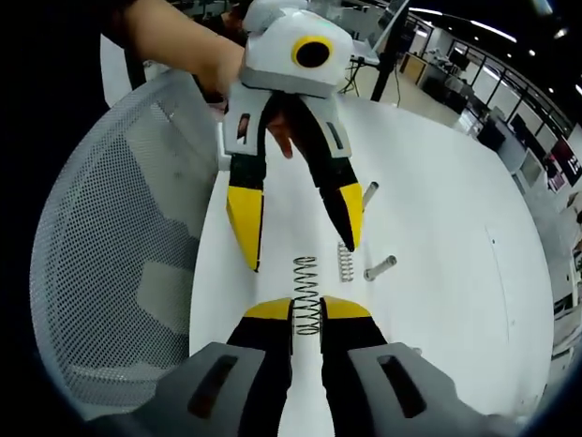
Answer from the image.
What depth would a depth sensor at the camera report for the point at (350,308)? Give it in centimeters. Reply in plain English. Answer: Somewhere near 9.1 cm.
distance camera the point at (425,67)
Give it in centimeters. Reply in plain English. Answer: 259.5 cm, roughly.
how far is it the point at (366,75) to the point at (420,224)
Give it in centimeters. Reply in plain English. Answer: They're about 363.1 cm apart.
Could you work out the distance between the point at (440,152) and the point at (350,308)? Give it in centimeters. Reply in plain English. Answer: Best guess: 56.0 cm.
Depth to the point at (275,157), please. Give it in centimeters. Reply in plain English. Answer: Close to 32.5 cm.
How far is the point at (206,273) from me, looking through this camera? Give it in centimeters. Reply in plain English. Answer: I'd say 21.6 cm.
Check which of the point at (440,152) and the point at (366,75) is farther from the camera. Reply in plain English. Answer: The point at (366,75) is farther.
